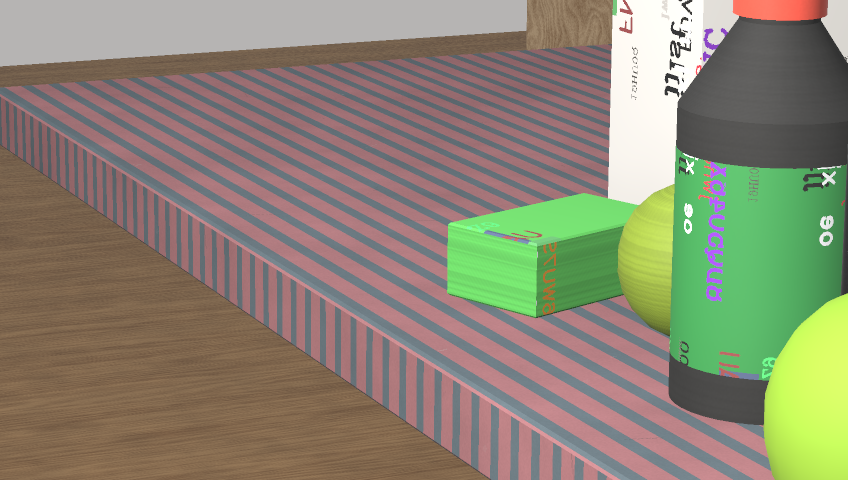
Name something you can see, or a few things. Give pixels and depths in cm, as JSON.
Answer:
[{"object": "box", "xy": [539, 255], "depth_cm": 96.0}]

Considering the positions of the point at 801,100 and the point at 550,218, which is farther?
the point at 550,218

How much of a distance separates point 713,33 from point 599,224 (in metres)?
0.086

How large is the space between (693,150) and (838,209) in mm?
49

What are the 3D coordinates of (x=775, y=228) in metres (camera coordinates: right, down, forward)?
(0.110, -0.004, 0.828)

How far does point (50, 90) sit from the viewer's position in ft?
4.573

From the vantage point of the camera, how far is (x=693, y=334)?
850mm

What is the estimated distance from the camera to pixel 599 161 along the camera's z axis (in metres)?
1.232

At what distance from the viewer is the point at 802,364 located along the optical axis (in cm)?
70.6

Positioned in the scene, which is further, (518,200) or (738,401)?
(518,200)

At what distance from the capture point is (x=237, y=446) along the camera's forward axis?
2.976 metres

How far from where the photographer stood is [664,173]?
1.038 metres

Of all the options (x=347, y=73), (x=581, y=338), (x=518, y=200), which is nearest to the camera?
(x=581, y=338)

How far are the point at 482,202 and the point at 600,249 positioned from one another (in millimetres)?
170

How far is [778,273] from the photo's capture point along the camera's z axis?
2.728 feet

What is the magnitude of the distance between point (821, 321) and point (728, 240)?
124mm

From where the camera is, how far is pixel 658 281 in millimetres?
912

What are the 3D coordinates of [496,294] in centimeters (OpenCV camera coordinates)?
(2.7, 2.0, 97.7)
